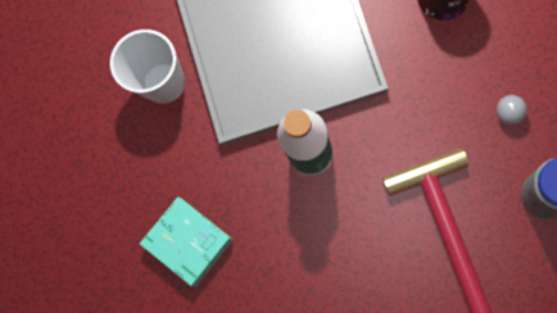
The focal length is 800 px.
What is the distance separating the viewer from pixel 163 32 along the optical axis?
3.718 feet

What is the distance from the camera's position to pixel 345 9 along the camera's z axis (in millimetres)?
1104

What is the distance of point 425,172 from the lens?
102.4 cm

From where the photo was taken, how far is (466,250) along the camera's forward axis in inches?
39.57

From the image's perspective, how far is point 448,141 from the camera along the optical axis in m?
1.05

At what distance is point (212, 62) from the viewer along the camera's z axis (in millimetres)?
1113

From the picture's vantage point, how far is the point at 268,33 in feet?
3.64

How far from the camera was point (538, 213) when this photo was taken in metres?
0.99
